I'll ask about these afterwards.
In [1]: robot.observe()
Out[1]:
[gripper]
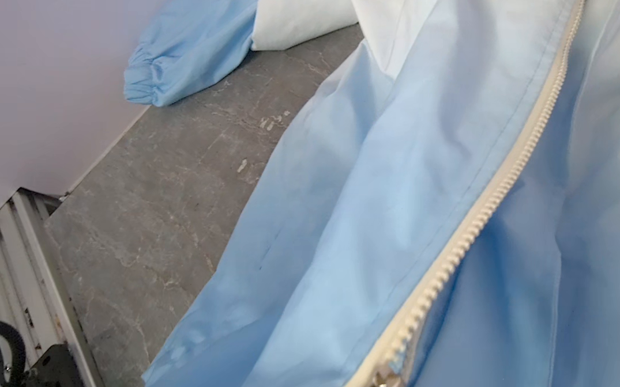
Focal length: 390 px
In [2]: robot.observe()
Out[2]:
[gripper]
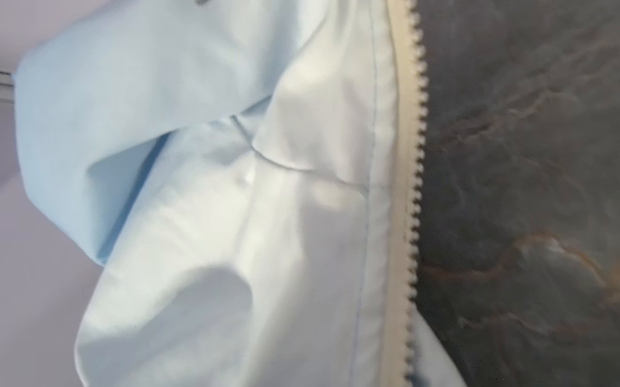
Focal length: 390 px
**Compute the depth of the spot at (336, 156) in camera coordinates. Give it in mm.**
113 millimetres

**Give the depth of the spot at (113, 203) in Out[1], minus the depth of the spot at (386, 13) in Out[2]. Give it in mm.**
394 millimetres

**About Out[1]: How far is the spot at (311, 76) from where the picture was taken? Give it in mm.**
413 millimetres

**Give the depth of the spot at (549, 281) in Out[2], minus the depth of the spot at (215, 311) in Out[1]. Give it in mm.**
-264 millimetres

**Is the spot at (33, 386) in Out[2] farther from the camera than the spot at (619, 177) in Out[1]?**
yep

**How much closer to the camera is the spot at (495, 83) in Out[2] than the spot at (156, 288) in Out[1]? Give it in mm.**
317 millimetres

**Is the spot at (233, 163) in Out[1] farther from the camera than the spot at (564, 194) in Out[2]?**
yep

